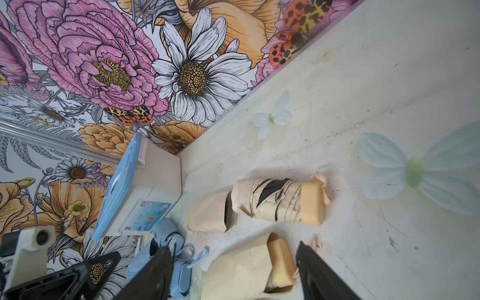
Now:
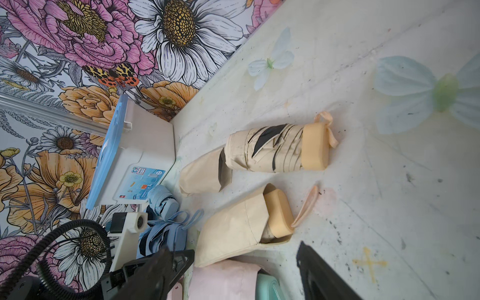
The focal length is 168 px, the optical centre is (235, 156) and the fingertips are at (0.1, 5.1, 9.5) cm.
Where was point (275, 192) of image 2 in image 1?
[277, 242]
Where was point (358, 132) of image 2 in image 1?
[348, 193]
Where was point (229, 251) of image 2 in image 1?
[235, 297]
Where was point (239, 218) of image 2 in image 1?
[245, 265]
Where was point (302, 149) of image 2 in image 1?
[300, 205]
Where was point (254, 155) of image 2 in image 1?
[258, 206]
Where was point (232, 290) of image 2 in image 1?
out of view
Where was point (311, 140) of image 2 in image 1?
[308, 199]
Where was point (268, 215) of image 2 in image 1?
[271, 266]
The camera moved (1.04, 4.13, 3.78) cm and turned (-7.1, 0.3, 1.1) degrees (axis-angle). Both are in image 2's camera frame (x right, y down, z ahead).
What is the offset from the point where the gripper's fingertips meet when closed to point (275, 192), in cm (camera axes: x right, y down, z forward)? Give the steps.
Match in image 1: (277, 242)
Lens distortion: small, but non-square pixels can throw off triangulation
Depth by eye ≈ 22.6 cm
Right of the camera ≈ 5.3 cm
Down from the camera ≈ 4.5 cm
Offset = (right, down, depth) - fingertips = (5.3, 4.5, 22.6) - (0.1, 5.1, 9.5) = (5.2, -0.6, 13.1) cm
Would the fingertips close on that exact spot? no
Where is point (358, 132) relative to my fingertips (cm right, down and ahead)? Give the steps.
Match in image 1: (348, 193)
Lens distortion: small, but non-square pixels can throw off triangulation
Depth by eye ≈ 19.2 cm
Right of the camera = (x - centre x) × depth / focal length = (358 - 235) × 19.2 / 168 = 14.1 cm
Down from the camera = (y - centre y) × depth / focal length = (132 - 156) × 19.2 / 168 = -2.7 cm
Offset = (right, down, depth) - fingertips = (14.1, -2.7, 19.2) - (0.1, 5.1, 9.5) = (14.0, -7.8, 9.7) cm
Would the fingertips close on that exact spot? no
